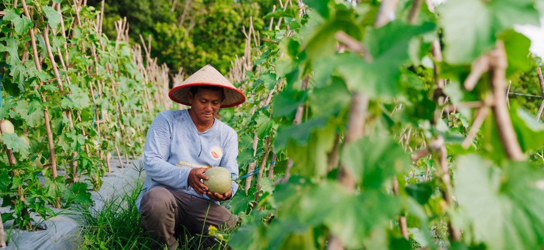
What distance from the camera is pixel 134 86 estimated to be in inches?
224

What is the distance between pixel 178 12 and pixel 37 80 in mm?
19577

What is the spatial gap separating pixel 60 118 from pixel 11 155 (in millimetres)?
519

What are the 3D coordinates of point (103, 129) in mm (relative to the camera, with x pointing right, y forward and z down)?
(-1898, 4453, 52)

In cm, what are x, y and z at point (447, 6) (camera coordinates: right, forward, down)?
(29, 65, -19)

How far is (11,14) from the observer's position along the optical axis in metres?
2.38

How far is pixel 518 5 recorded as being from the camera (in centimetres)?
66

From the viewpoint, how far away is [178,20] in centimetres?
2077

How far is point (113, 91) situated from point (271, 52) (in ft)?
9.35

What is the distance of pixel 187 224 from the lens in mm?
2848

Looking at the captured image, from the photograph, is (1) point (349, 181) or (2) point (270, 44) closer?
(1) point (349, 181)

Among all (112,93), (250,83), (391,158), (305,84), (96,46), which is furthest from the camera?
(250,83)

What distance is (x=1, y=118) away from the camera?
2.32 metres

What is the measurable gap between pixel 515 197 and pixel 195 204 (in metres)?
2.36

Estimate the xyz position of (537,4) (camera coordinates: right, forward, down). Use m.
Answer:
(0.46, 0.69, -0.21)

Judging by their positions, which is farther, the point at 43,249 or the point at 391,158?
the point at 43,249

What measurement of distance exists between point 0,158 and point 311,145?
2.48m

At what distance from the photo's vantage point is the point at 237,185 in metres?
2.90

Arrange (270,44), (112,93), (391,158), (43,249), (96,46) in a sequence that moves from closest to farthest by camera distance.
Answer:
(391,158), (43,249), (270,44), (96,46), (112,93)

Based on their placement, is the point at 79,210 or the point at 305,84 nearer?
the point at 305,84

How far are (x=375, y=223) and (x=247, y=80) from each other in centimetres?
492

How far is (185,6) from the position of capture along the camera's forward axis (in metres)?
20.2

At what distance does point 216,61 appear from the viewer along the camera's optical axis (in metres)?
16.5
